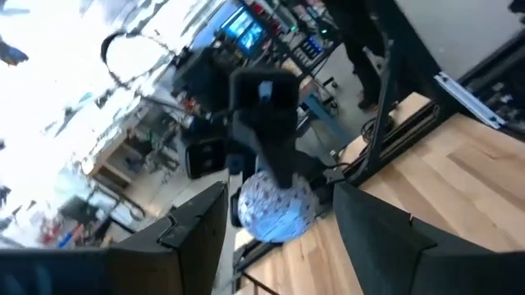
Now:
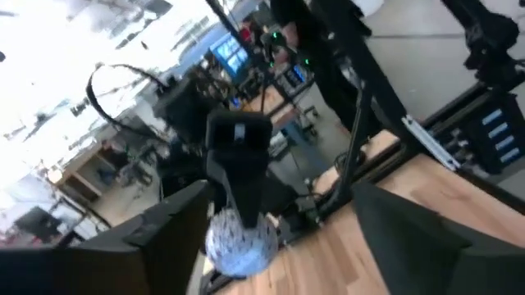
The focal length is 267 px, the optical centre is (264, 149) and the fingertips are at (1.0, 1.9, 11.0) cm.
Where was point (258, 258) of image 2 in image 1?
[296, 220]
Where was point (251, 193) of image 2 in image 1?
[283, 154]
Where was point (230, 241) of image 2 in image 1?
[265, 202]
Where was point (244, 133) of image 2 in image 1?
[270, 91]
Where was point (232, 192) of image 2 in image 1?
[263, 153]
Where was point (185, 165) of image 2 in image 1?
[210, 133]
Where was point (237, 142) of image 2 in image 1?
[263, 103]
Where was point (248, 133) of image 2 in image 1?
[275, 92]
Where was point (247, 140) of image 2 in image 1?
[273, 100]
